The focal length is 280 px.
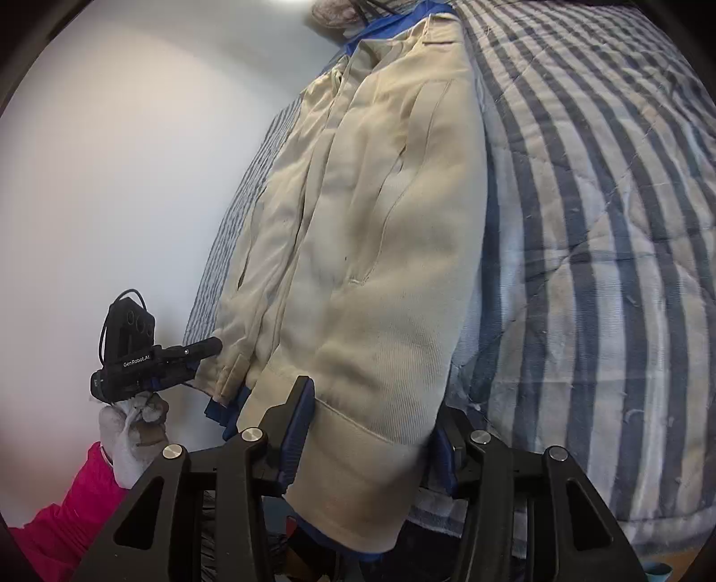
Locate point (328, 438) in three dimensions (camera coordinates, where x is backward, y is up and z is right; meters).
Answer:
(-0.106, -0.054, -0.013)

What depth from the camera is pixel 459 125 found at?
0.119 metres

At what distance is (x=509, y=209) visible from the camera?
0.354 ft

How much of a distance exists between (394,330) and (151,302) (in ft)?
1.856

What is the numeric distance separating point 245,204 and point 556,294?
1.626 ft

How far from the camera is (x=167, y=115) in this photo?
0.416 metres

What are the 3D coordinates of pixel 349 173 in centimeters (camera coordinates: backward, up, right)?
(-18.7, 10.2, -0.8)

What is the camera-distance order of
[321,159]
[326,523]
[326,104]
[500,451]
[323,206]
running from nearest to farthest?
1. [500,451]
2. [326,523]
3. [323,206]
4. [321,159]
5. [326,104]

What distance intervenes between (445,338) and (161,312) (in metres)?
0.582

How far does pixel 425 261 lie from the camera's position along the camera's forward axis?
103mm

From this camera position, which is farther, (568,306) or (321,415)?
(321,415)

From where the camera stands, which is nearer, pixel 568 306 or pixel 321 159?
pixel 568 306

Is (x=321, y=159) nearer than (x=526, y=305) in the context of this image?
No

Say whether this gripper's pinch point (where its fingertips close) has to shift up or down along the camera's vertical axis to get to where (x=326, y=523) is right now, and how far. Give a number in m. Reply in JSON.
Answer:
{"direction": "down", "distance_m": 0.056}

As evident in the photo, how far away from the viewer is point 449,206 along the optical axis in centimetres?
10.4

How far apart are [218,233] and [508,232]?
607 millimetres

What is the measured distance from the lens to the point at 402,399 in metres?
0.091

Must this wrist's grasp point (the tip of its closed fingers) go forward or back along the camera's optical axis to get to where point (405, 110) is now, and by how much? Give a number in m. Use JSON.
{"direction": "forward", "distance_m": 0.031}

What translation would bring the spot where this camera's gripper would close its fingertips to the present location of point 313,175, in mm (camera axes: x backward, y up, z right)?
(-99, 160, -45)

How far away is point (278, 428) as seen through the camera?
0.080 m

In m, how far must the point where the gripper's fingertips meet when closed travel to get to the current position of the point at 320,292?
0.066

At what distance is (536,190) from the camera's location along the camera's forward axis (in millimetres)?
98

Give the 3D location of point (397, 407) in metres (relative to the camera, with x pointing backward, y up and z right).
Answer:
(-0.091, -0.034, 0.013)

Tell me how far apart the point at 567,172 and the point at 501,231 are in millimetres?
46

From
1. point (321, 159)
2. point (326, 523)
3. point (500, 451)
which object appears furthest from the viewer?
point (321, 159)

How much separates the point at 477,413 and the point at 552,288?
6.0 cm

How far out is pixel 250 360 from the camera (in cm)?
23.2
